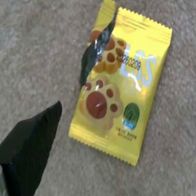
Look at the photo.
| the small yellow wrapper at (124, 84)_width | 5.7 cm. |
| viewer distance to the small yellow wrapper at (124, 84) | 12.4 cm. |
